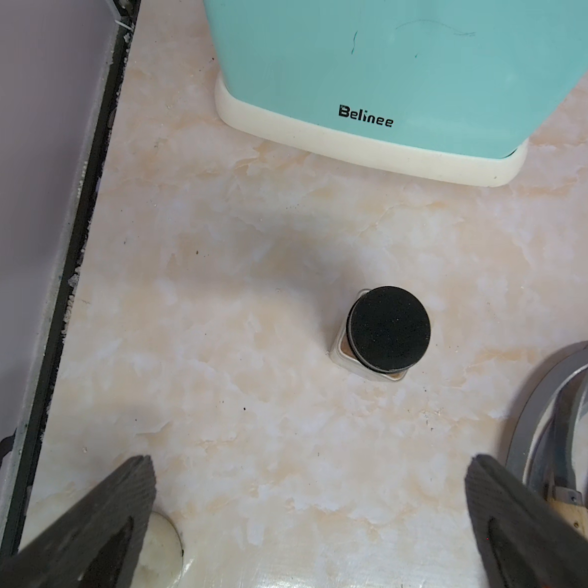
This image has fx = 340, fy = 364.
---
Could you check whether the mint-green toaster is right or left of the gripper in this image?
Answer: right
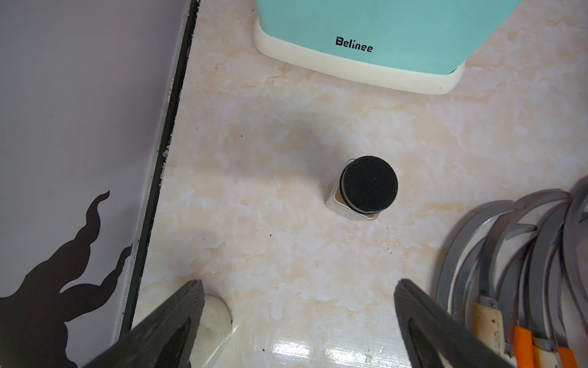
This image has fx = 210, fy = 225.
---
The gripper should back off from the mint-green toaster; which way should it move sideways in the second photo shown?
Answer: left
